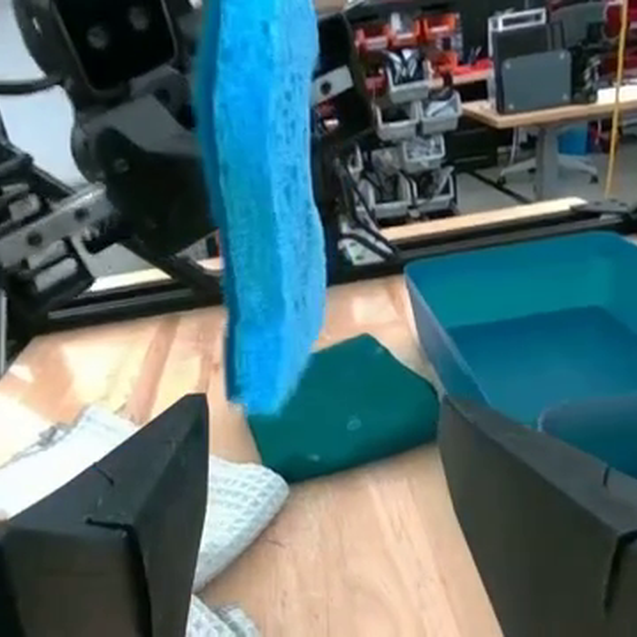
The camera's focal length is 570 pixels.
(1) Please work out how wide the dark teal cloth is. Use m. Answer in JSON.
Solution: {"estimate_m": 0.128}
(2) How far back from the lens is the dark teal cloth, in m? Answer in JSON.
Solution: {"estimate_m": 0.401}
